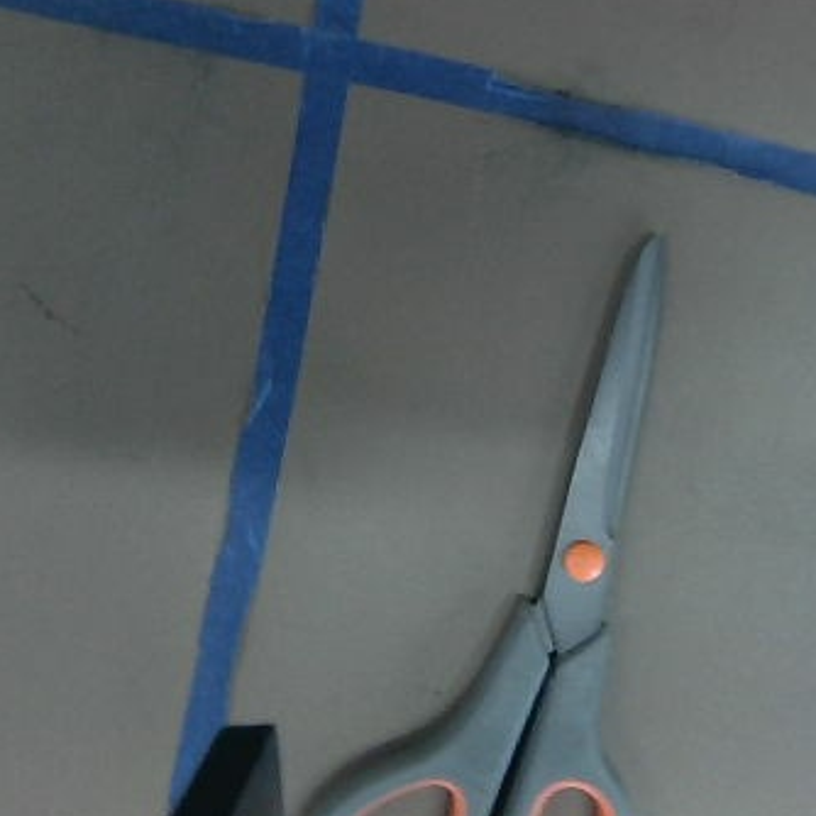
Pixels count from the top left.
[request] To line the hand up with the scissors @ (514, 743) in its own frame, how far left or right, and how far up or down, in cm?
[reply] It's 1.6 cm left and 5.7 cm down in the gripper's frame.
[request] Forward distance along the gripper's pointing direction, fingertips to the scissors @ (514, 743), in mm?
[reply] The scissors @ (514, 743) is 120 mm ahead.
